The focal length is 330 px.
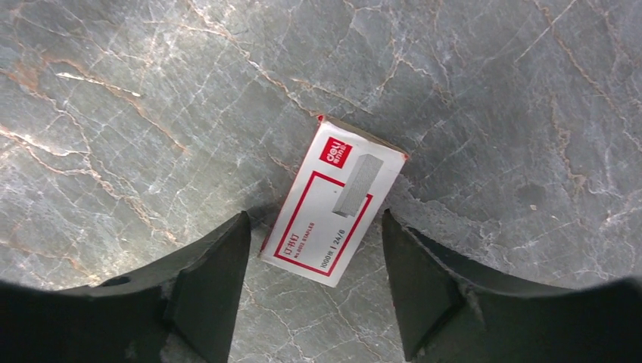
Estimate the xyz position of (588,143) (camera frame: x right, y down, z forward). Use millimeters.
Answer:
(119, -17, 143)

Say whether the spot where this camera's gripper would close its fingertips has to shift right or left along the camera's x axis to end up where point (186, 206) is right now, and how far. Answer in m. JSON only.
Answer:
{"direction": "left", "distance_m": 0.060}

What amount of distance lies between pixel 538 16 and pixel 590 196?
0.282ft

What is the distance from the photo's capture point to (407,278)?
101 millimetres

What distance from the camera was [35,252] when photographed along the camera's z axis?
158 millimetres

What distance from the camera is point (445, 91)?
0.445 feet

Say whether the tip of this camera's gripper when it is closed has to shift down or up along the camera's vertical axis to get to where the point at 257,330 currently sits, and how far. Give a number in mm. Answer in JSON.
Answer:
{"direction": "down", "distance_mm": 62}

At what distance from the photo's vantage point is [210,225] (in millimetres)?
154

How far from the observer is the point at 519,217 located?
15.5cm

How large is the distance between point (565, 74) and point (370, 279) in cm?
12.4

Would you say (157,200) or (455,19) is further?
(157,200)

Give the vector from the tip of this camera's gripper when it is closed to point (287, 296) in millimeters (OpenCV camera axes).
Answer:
(-15, 42, 18)

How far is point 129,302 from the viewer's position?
0.169 ft

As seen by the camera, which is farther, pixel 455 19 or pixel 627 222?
pixel 627 222

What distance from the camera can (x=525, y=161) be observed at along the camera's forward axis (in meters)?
0.146

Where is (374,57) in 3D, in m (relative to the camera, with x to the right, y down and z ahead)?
(0.022, -0.051, 0.131)

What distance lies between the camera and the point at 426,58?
132mm

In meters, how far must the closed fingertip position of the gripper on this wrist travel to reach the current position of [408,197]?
0.044

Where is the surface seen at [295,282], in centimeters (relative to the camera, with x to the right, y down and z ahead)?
(-1.2, 5.0, 16.5)

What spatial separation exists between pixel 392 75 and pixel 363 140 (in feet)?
0.103

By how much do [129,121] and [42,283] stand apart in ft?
0.329

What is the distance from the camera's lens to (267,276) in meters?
0.164

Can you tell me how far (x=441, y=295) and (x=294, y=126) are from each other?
91 millimetres
